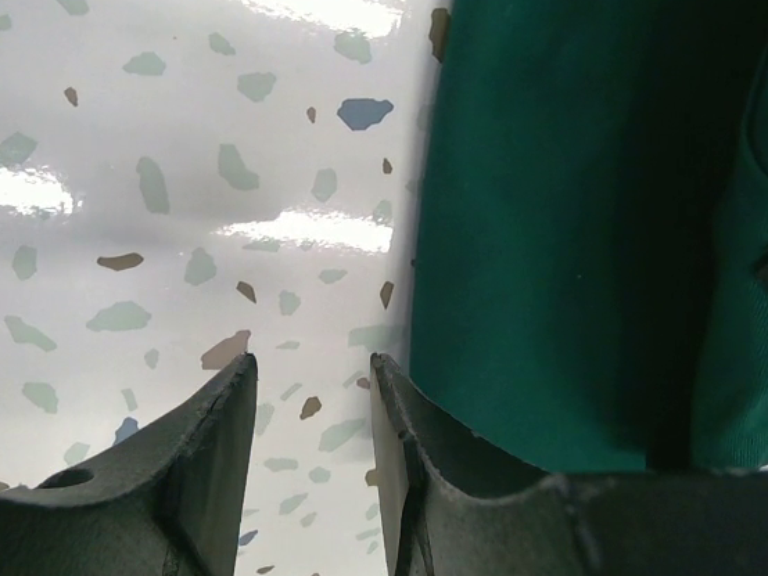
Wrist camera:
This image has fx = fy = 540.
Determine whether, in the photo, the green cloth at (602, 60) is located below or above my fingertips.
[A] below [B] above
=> [B] above
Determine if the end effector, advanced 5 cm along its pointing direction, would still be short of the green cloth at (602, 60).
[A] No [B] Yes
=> [B] Yes
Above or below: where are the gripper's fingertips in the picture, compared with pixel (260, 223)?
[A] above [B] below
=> [B] below
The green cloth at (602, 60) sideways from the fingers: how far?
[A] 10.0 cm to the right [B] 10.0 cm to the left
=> [A] 10.0 cm to the right
